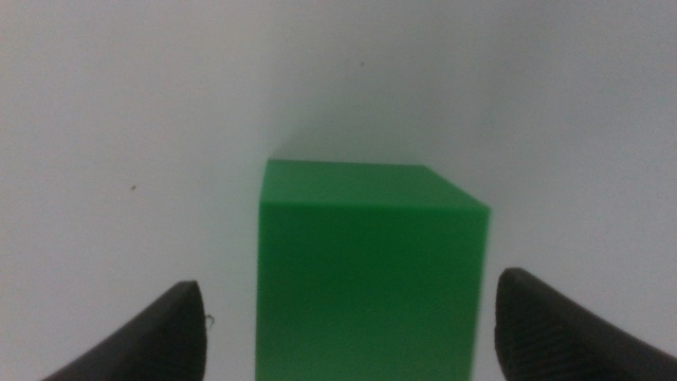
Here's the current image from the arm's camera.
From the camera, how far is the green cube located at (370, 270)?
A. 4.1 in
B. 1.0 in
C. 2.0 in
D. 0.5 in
A
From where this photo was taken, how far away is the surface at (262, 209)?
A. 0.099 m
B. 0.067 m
A
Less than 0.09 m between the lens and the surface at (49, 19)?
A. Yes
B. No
B
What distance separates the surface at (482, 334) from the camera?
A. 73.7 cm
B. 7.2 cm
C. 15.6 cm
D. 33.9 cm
C
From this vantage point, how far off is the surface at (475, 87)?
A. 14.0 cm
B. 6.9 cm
A
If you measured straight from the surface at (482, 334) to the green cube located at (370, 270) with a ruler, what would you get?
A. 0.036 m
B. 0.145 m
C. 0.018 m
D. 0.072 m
D
